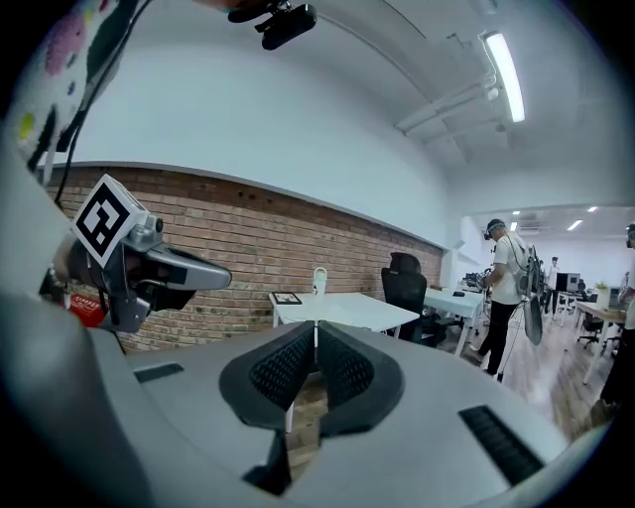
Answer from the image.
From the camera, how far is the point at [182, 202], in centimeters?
70.7 centimeters

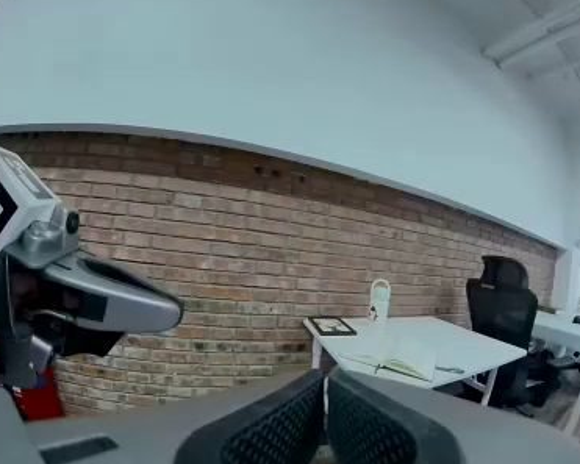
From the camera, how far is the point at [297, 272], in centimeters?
102.7 centimeters

